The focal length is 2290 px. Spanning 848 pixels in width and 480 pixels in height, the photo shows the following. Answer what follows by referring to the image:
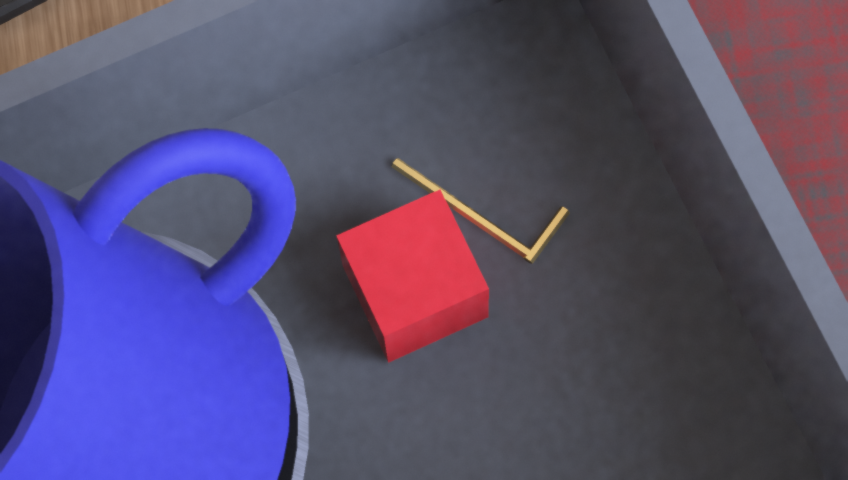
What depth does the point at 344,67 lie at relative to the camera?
647 millimetres

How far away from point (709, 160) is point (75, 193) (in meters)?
0.179

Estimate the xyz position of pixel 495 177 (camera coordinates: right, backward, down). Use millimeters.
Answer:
(20, -639, -17)

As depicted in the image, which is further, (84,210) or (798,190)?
(798,190)

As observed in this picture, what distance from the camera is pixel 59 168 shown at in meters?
0.623

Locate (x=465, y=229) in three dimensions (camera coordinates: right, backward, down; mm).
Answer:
(12, -635, -3)

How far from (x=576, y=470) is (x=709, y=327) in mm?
54

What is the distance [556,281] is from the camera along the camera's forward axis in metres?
0.630

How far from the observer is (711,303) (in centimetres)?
62.8

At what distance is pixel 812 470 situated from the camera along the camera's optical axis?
614mm

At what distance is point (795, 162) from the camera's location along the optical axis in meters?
0.644

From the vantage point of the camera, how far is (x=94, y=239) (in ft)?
1.631

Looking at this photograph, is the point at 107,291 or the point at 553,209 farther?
the point at 553,209

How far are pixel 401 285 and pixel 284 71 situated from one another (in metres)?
0.073

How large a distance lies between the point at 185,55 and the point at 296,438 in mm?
104

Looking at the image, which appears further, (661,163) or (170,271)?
(661,163)

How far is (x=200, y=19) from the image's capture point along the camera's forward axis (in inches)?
22.71
